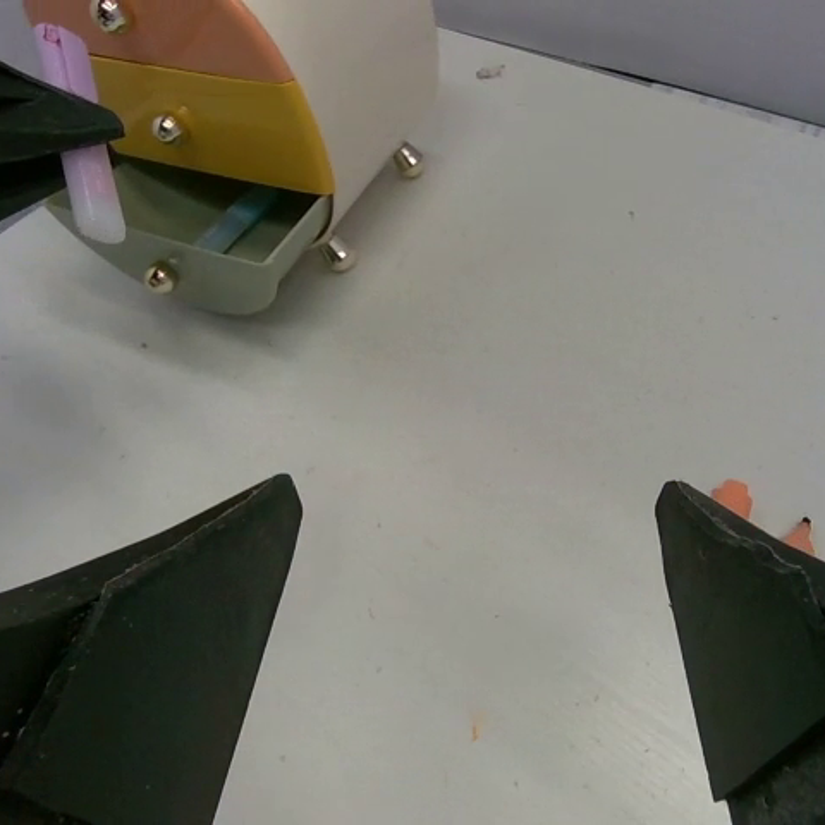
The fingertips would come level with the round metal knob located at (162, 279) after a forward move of 305 millimeters.
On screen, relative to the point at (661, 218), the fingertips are lower.
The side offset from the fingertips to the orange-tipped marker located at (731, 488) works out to 139 millimeters to the right.
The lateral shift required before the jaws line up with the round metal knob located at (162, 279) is 244 millimeters to the left.
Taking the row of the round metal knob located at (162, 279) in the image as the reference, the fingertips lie below it.
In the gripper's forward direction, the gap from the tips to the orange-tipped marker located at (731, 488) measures 139 millimeters.
